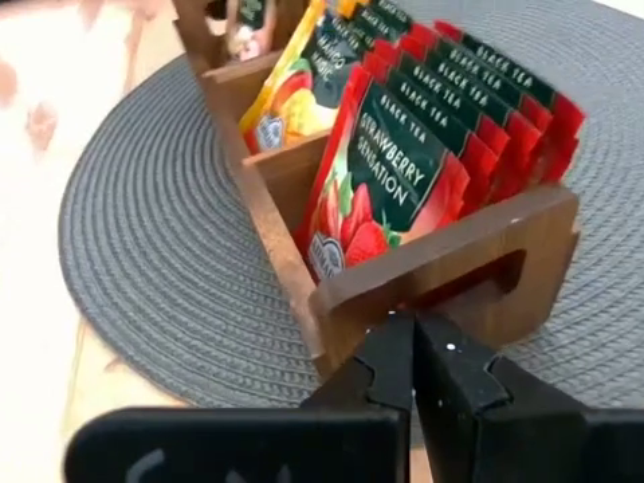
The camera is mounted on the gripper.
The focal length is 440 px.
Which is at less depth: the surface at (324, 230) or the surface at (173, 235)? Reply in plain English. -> the surface at (324, 230)
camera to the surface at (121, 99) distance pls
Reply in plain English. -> 0.325 m.
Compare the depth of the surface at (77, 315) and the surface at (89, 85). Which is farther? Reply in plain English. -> Probably the surface at (89, 85).
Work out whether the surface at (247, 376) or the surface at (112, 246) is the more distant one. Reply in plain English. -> I think the surface at (112, 246).
